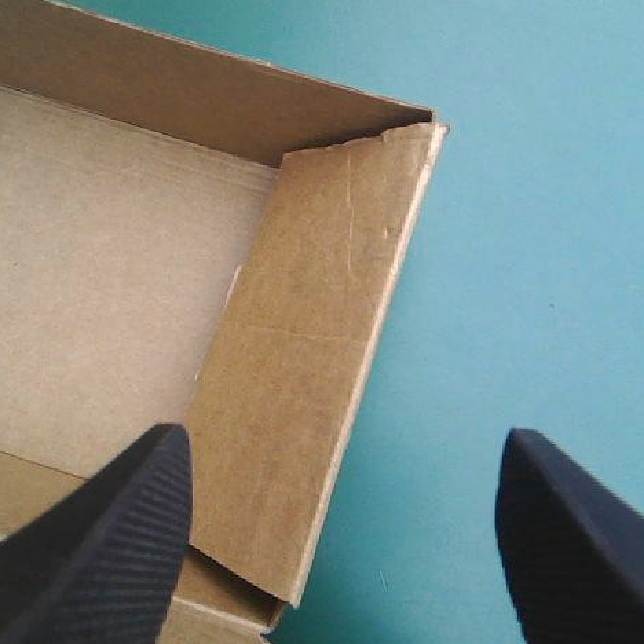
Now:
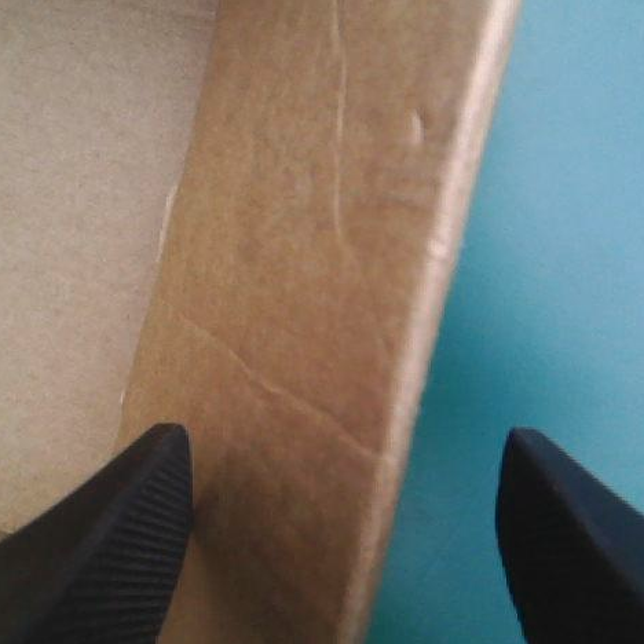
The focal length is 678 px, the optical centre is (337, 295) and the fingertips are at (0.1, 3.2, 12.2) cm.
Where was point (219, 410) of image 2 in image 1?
[278, 356]
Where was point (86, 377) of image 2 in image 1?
[161, 380]
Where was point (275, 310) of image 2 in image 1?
[314, 307]
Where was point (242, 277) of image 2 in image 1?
[293, 298]
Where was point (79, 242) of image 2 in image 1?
[169, 302]
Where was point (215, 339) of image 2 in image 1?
[273, 329]
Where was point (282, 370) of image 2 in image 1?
[319, 328]
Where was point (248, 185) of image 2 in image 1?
[296, 260]
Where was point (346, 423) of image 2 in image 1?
[352, 336]
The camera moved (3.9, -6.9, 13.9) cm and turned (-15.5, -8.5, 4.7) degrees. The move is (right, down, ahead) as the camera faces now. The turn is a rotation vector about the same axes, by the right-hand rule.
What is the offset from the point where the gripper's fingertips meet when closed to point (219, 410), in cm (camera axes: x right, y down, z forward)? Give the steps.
Match in image 1: (278, 356)
Lens distortion: small
Without the rotation = (278, 356) rotated by (15.5, 8.5, -4.7) degrees = (377, 172)
Disparity in y = 172 − 410 = -238 px
Pixels from centre = 172 − 295 = -123 px
Depth = (focal length × move down − pixels from centre × move ahead) ÷ disparity = (678 × (-6.9) − (-123) × 13.9) ÷ (-238) = (-4678.2 − (-1709.7)) ÷ (-238) = -2968.5 ÷ (-238) = 12.5 cm
Right of the camera = (x − centre x) × depth ÷ focal length = (219 − 337) × 12.5 ÷ 678 = -2.2 cm
Down from the camera = (y − centre y) × depth ÷ focal length = (410 − 295) × 12.5 ÷ 678 = 2.1 cm
Offset = (right, down, depth) − fingertips = (-2.2, 2.1, 12.5) − (0.1, 3.2, 12.2) = (-2.3, -1.1, 0.3) cm
Between the fingers? maybe
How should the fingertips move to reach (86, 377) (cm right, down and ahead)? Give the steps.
Match in image 1: (161, 380)
Lens distortion: small
Without the rotation = (161, 380) rotated by (15.5, 8.5, -4.7) degrees = (265, 205)
Disparity in x = 265 − 86 = 179 px
Pixels from centre = 265 − 337 = -72 px
Depth = (focal length × move right − pixels from centre × move ahead) ÷ disparity = (678 × 3.9 − (-72) × 13.9) ÷ 179 = (2644.2 − (-1000.8)) ÷ 179 = 3645 ÷ 179 = 20.4 cm
Right of the camera = (x − centre x) × depth ÷ focal length = (86 − 337) × 20.4 ÷ 678 = -7.6 cm
Down from the camera = (y − centre y) × depth ÷ focal length = (377 − 295) × 20.4 ÷ 678 = 2.5 cm
Offset = (right, down, depth) − fingertips = (-7.6, 2.5, 20.4) − (0.1, 3.2, 12.2) = (-7.7, -0.7, 8.2) cm
Between the fingers? no
